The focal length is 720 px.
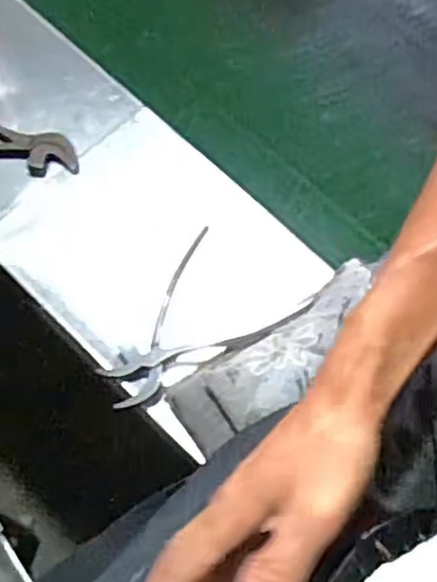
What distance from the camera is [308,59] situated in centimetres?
85.7

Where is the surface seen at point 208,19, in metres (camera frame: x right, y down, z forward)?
(-0.011, -0.304, 0.865)

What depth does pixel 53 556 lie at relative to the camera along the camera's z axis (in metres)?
1.24

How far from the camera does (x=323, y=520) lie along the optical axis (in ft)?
1.09

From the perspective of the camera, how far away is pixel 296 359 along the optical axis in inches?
22.99

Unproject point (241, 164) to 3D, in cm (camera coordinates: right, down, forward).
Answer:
(2.4, -12.9, 77.1)

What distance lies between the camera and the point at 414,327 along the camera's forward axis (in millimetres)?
369

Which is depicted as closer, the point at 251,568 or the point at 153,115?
the point at 251,568

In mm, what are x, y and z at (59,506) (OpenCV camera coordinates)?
(-345, 468, 1505)

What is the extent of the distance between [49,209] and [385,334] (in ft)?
1.50

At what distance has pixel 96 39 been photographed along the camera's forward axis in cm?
85.2

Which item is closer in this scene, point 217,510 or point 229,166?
point 217,510

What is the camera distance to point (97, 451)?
142.6 cm

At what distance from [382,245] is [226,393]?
0.812 ft

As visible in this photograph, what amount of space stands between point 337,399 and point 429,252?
8.9cm

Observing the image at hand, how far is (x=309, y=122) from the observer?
2.701 ft

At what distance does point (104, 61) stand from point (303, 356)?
0.44 m

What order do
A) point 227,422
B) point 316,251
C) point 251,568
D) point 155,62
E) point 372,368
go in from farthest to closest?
point 155,62, point 316,251, point 227,422, point 372,368, point 251,568

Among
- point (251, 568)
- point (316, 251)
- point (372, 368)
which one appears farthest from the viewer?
point (316, 251)

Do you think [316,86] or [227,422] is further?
[316,86]

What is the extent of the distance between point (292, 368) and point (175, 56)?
1.439 ft

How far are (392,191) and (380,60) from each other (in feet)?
0.60

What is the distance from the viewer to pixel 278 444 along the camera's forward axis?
1.199 ft
